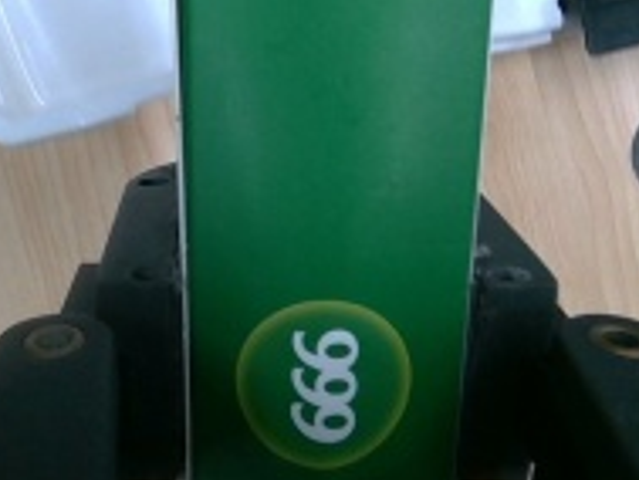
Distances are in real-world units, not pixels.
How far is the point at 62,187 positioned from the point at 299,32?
291 mm

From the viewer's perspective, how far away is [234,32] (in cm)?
6.6

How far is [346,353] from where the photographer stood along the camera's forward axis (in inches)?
3.01

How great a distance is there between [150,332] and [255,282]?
0.01 m

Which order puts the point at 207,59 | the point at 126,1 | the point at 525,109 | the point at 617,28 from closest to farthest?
the point at 207,59, the point at 126,1, the point at 617,28, the point at 525,109

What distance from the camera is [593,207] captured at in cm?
41.0

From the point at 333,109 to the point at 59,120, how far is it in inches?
6.39

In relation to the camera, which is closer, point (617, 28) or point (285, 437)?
point (285, 437)

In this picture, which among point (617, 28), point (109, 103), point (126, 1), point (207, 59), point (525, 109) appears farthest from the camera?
point (525, 109)

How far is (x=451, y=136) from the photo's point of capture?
71mm

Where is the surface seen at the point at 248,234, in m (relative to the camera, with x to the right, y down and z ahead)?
(-0.007, -0.001, 0.072)

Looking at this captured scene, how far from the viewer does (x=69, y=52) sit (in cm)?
32.4

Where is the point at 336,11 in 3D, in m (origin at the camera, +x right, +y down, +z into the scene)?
(0.001, -0.021, 0.066)

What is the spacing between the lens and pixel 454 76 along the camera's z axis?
2.73 inches

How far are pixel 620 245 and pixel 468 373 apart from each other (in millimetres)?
365

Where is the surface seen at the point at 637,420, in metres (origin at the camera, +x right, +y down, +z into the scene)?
(0.027, 0.015, 0.067)

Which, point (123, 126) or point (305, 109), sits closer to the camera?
point (305, 109)

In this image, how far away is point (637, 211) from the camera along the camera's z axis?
418mm

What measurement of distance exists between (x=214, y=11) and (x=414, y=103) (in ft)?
0.07

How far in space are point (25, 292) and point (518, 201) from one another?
0.25 meters

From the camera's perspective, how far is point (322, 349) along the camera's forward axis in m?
0.08

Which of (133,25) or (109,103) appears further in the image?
(133,25)

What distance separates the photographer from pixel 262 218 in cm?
7.1
